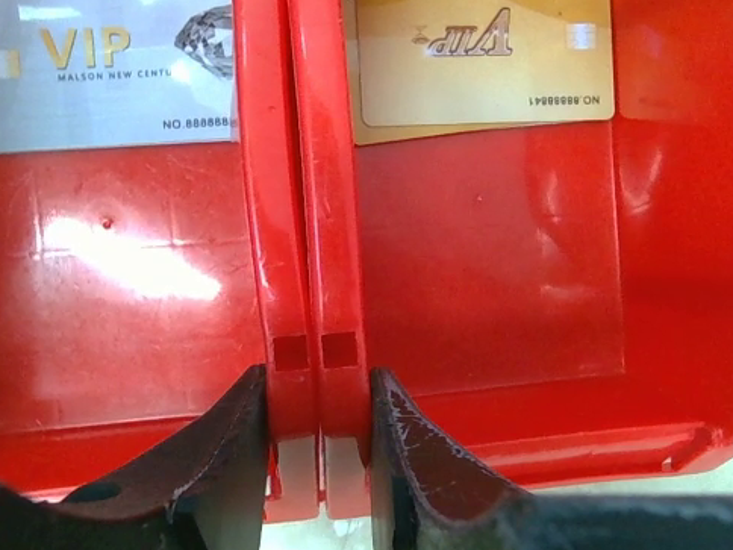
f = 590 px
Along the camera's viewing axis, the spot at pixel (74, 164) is 7.1 in out.
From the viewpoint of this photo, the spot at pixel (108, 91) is 7.0 in away.
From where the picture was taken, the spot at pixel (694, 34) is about 6.6 in away.
